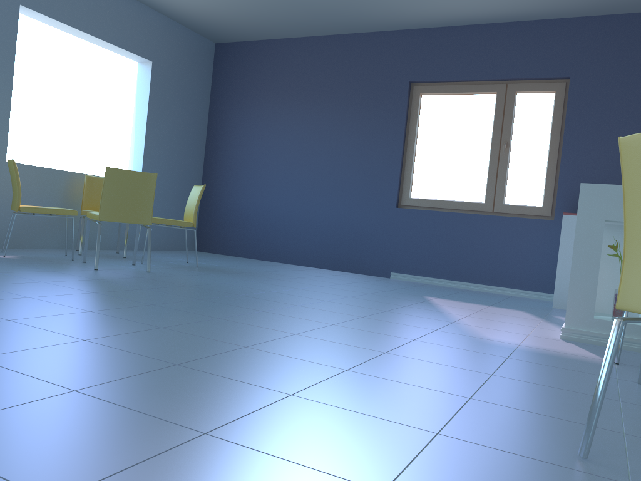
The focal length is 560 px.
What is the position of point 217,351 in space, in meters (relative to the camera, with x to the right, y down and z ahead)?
(-0.34, 0.37, 1.84)

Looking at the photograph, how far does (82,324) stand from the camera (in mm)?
2025

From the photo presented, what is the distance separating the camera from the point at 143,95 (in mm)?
5834

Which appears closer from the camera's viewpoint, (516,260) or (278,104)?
(516,260)

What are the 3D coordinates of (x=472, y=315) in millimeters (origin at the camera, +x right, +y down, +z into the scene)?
(930, 458, 3402)

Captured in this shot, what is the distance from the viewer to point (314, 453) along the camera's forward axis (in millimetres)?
1092

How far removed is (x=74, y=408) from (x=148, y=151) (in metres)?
5.02

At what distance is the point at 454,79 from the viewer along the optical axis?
210 inches

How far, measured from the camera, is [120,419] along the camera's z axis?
3.80 feet

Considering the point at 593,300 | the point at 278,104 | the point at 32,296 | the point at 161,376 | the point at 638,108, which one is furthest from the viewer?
the point at 278,104

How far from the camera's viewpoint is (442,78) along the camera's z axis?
5387mm

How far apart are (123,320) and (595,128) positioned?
427 cm

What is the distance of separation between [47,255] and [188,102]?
8.69ft

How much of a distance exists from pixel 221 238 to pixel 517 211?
3312mm

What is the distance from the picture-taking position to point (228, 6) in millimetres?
5446

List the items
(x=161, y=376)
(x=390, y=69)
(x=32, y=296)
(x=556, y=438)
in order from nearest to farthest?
(x=556, y=438) < (x=161, y=376) < (x=32, y=296) < (x=390, y=69)

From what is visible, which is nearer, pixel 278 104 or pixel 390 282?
pixel 390 282

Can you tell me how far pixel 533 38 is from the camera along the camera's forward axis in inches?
198

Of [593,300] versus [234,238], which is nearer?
[593,300]

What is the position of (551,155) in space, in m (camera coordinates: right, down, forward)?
(2.07, -0.76, 4.96)

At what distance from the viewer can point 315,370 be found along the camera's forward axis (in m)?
1.72

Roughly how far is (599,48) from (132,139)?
15.0 ft

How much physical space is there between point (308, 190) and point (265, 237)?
75cm
